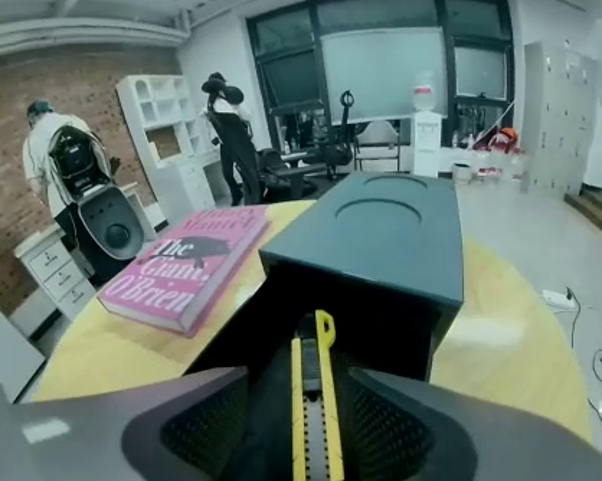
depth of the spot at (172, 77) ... 2.3 meters
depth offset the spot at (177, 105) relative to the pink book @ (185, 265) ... 2.2 meters
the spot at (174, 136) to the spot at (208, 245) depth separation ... 2.4 meters
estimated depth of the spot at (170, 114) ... 2.4 meters
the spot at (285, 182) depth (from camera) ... 1.2 meters
